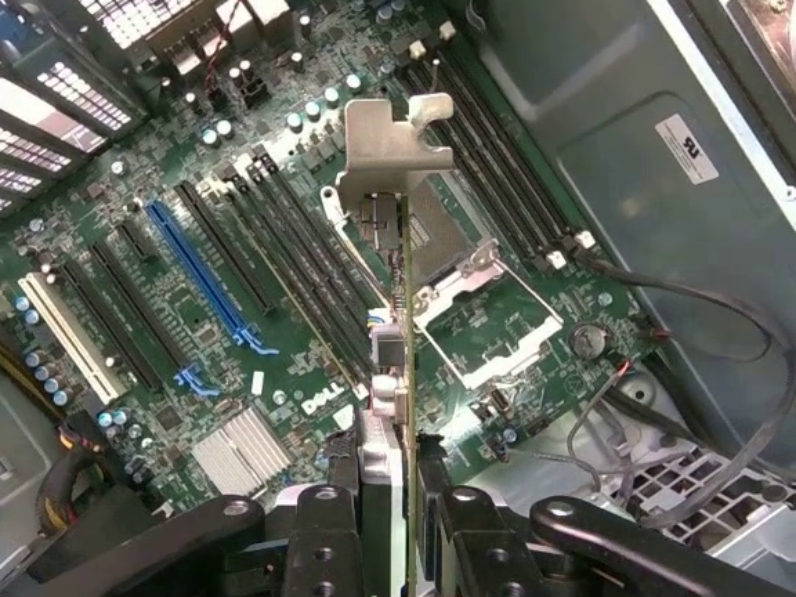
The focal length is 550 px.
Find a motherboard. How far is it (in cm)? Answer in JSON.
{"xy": [198, 293], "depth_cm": 32.0}
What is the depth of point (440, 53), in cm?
31.6
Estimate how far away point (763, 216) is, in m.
0.196
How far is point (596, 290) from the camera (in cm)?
32.8
